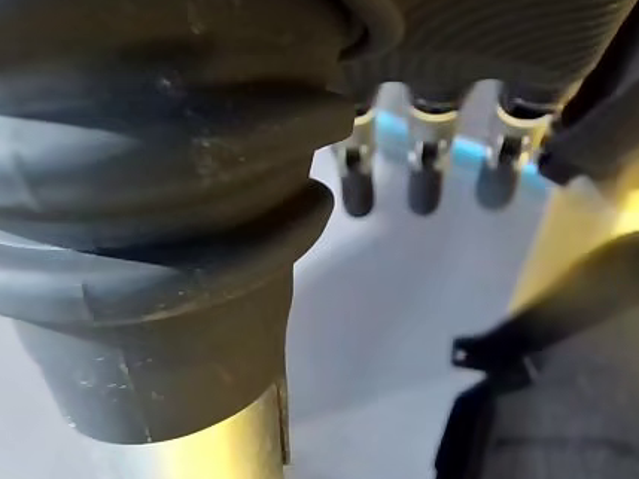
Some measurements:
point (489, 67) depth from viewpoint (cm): 8.2
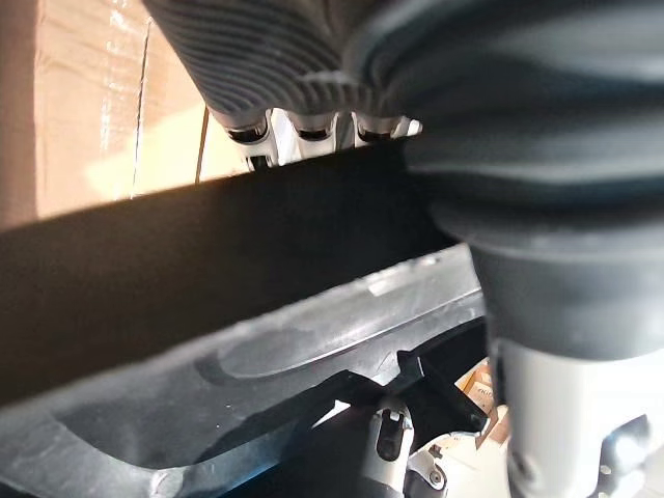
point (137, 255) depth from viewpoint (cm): 7.7
